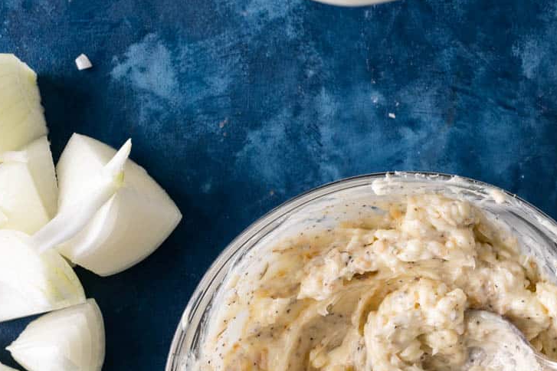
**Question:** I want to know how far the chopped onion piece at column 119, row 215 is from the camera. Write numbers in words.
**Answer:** forty-two centimetres

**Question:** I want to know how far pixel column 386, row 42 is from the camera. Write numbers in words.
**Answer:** forty-four centimetres

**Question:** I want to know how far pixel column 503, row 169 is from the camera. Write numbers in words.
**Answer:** forty-four centimetres

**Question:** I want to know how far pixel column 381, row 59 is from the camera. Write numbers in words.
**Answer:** forty-four centimetres

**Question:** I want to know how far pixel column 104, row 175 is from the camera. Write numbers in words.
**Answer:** forty-two centimetres

